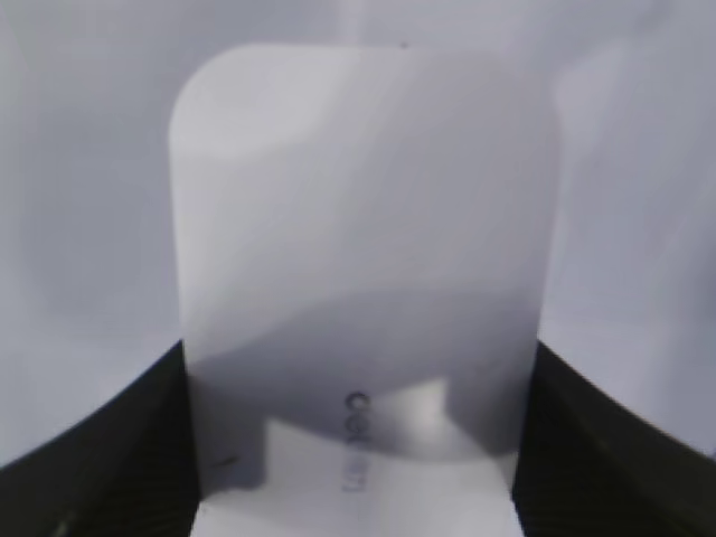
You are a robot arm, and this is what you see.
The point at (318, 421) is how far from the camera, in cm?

Roughly 9.9 centimeters.

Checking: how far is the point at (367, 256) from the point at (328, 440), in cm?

Roughly 3.6 centimeters.

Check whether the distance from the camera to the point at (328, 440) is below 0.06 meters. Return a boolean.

False

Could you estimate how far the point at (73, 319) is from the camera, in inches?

Roughly 9.4 inches.

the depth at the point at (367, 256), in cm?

Roughly 9.0 centimeters.

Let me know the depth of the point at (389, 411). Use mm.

Roughly 98 millimeters.

